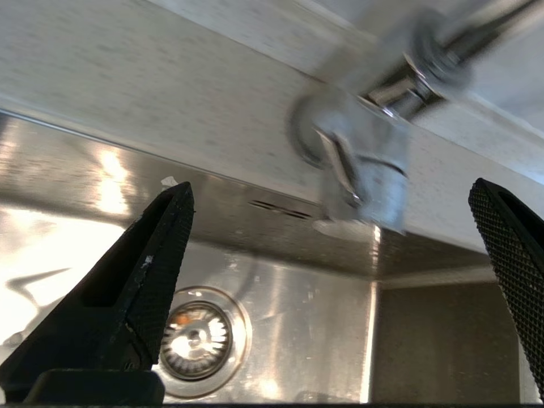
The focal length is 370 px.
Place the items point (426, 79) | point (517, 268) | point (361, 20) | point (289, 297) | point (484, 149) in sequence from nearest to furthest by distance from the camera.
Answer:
1. point (517, 268)
2. point (426, 79)
3. point (361, 20)
4. point (484, 149)
5. point (289, 297)

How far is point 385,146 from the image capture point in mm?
181

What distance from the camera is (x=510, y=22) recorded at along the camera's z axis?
137 mm

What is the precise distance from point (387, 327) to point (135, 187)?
1.212 ft

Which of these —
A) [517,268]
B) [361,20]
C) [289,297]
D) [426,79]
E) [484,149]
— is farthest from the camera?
[289,297]

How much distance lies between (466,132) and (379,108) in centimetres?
16.2

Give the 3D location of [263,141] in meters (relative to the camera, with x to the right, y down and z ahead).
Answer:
(-0.005, -0.041, 0.246)

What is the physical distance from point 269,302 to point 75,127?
0.318 meters

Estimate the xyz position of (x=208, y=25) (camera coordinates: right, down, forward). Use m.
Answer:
(-0.040, -0.113, 0.240)

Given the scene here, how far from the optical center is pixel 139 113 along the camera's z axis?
217 millimetres

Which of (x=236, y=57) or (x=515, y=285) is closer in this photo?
(x=515, y=285)

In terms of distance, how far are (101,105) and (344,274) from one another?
379 millimetres

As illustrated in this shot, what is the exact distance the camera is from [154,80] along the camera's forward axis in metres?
0.223

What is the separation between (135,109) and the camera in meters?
0.216

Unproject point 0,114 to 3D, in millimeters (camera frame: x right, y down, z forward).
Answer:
(-138, -46, 200)

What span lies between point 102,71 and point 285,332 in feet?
1.173

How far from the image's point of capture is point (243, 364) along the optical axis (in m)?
0.431

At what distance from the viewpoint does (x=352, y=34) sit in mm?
236

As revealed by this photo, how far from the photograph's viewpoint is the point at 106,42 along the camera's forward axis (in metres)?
0.215

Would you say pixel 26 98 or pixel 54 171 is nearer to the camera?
pixel 26 98

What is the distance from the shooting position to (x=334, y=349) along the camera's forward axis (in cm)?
47.7

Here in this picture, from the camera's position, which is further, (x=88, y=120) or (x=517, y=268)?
(x=88, y=120)

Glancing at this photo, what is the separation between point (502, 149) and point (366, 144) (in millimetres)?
211
